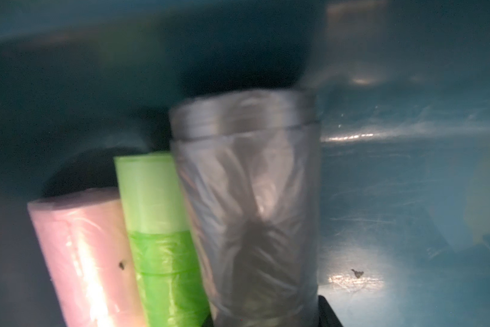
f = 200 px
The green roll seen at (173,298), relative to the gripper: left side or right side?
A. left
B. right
A
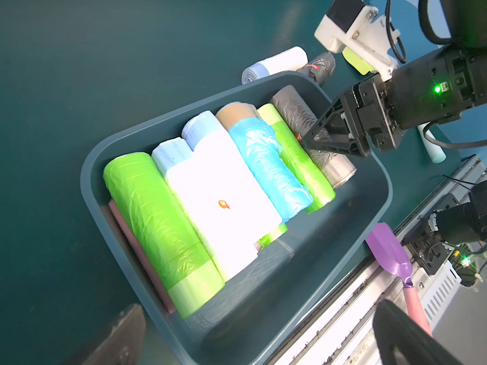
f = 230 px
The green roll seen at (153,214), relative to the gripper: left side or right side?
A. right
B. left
B
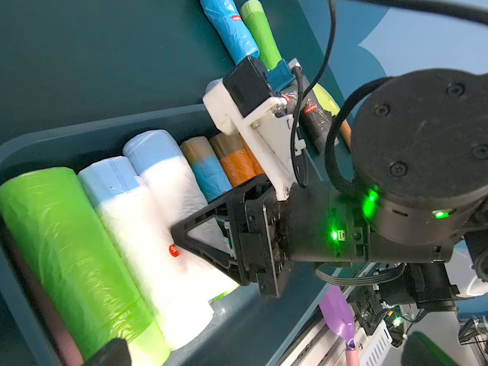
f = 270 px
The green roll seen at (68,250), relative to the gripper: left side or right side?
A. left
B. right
A
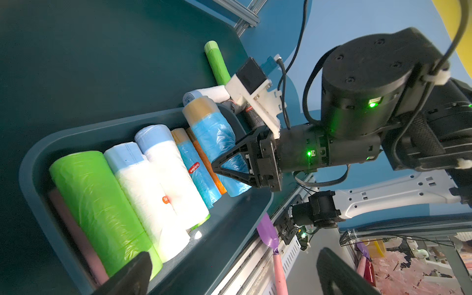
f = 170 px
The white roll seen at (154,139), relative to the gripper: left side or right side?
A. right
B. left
B
